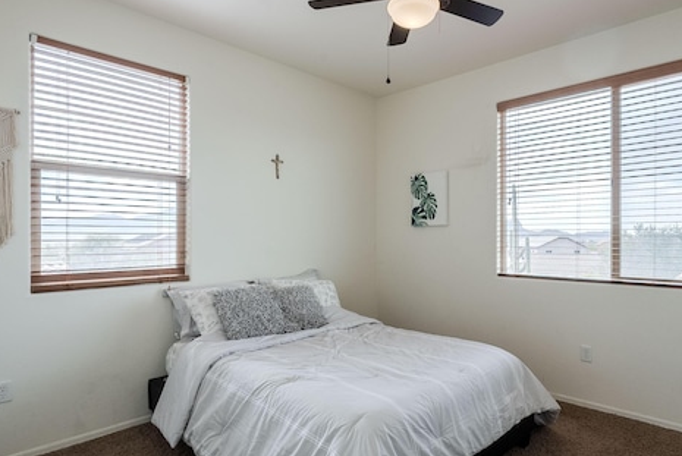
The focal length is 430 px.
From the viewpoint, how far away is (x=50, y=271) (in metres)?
2.72

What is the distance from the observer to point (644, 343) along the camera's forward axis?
2.70 metres

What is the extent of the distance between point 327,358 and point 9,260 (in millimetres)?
1827

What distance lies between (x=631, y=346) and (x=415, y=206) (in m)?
2.10

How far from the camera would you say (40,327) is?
2639 mm

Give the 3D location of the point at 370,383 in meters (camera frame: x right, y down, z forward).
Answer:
(0.14, 0.72, 1.99)

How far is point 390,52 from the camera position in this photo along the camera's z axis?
3371mm

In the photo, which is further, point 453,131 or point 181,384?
point 453,131

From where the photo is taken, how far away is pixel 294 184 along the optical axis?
3846mm

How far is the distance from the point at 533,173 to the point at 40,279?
11.3 feet

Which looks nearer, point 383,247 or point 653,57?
point 653,57

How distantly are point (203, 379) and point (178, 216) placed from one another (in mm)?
1279

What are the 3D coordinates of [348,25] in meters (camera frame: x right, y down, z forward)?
(0.06, -1.38, 3.00)

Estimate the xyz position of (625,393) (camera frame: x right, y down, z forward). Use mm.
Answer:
(1956, 1138, 2787)

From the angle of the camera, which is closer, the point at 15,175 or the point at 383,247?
the point at 15,175

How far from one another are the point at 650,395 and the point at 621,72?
2.20m

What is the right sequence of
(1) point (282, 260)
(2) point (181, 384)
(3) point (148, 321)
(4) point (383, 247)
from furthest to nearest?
(4) point (383, 247)
(1) point (282, 260)
(3) point (148, 321)
(2) point (181, 384)

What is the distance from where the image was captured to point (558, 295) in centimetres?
312

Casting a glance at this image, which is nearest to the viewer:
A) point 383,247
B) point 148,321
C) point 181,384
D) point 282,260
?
point 181,384

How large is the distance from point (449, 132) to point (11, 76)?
10.1 feet

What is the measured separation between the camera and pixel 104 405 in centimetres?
284

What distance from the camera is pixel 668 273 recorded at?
2.67 m

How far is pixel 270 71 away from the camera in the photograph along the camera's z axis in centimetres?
369
